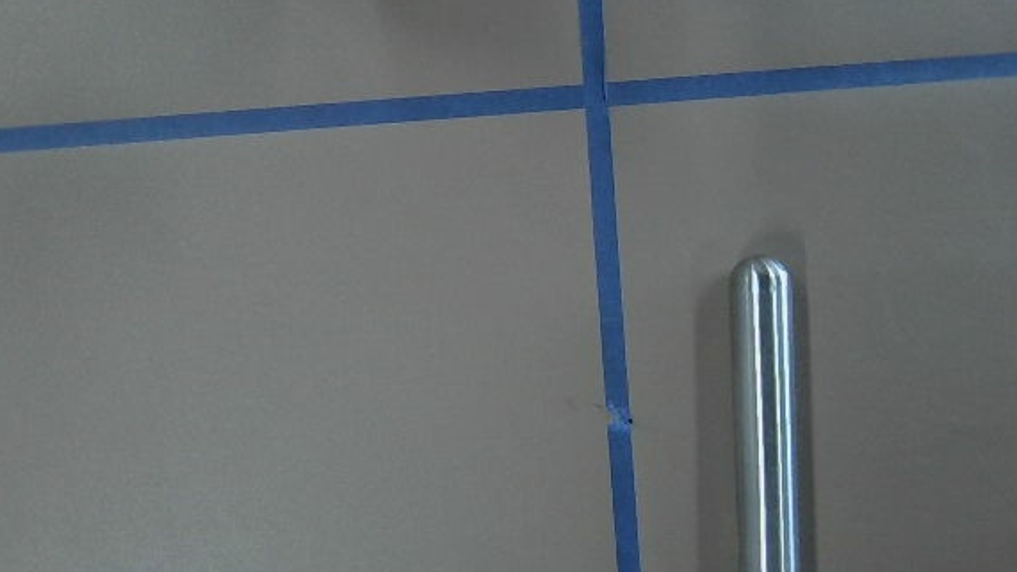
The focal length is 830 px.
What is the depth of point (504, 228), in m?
0.34
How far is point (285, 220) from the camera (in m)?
0.34
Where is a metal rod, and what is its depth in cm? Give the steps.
Pixel: (763, 398)
Opposite edges: (738, 473), (794, 471)
Size in pixels = sqrt((794 - 738)^2 + (473 - 471)^2) = 56 px
True size: about 2.3 cm
Distance = focal length * true size / size in pixels = 830 * 2.3 / 56 = 34.1 cm
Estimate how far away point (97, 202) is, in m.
0.34
